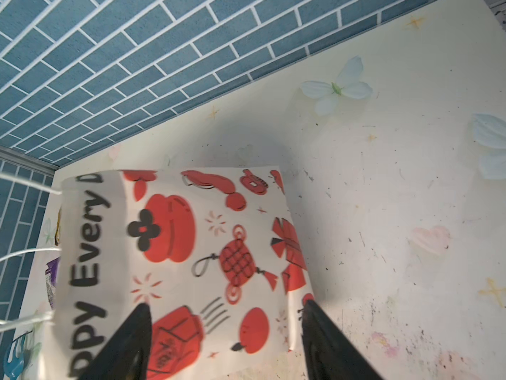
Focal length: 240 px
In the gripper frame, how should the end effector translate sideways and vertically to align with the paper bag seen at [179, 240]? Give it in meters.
The sideways and vertical offset from the gripper's axis to the paper bag seen at [179, 240] is 0.036 meters left and 0.058 meters down.
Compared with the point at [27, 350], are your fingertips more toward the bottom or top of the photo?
The fingertips are nearer the top of the photo than the point at [27, 350].
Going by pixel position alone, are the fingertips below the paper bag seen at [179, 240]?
Yes.
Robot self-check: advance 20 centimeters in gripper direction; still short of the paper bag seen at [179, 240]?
no
